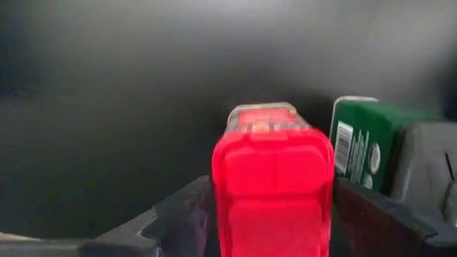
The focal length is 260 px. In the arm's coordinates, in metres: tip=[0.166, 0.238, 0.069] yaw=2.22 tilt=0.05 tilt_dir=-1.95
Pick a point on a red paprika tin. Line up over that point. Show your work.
Red paprika tin: pixel (272, 200)
Going straight down, the gripper lands at: (275, 187)
Error right in the picture ≈ -0.002 m
Error up in the picture ≈ 0.004 m
Picture right, in the arm's axes = (cos(yaw), sin(yaw)) = (cos(2.22), sin(2.22)) = (-0.605, 0.797)
Picture up, in the arm's axes = (-sin(yaw), cos(yaw)) = (-0.797, -0.605)
Move = error right * picture right + error up * picture up = -0.002 * (-0.605, 0.797) + 0.004 * (-0.797, -0.605) = (-0.002, -0.004) m
New position = tip + move = (0.166, 0.238) + (-0.002, -0.004) = (0.164, 0.234) m
Distance to move = sqrt((-0.002)^2 + (-0.004)^2) = 0.004 m
Lined up already (within 0.02 m)? 0.004 < 0.02, so yes
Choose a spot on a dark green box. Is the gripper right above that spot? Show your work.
Dark green box: pixel (365, 150)
Going straight down, the gripper lands at: (275, 187)
Error right in the picture ≈ 0.046 m
Error up in the picture ≈ 0.009 m
Picture right, in the arm's axes = (cos(yaw), sin(yaw)) = (cos(2.22), sin(2.22)) = (-0.605, 0.797)
Picture up, in the arm's axes = (-sin(yaw), cos(yaw)) = (-0.797, -0.605)
Move = error right * picture right + error up * picture up = 0.046 * (-0.605, 0.797) + 0.009 * (-0.797, -0.605) = (-0.035, 0.031) m
New position = tip + move = (0.166, 0.238) + (-0.035, 0.031) = (0.131, 0.269) m
Distance to move = sqrt((-0.035)^2 + 0.031^2) = 0.047 m
Lined up (within 0.02 m)? 0.047 >= 0.02, so no
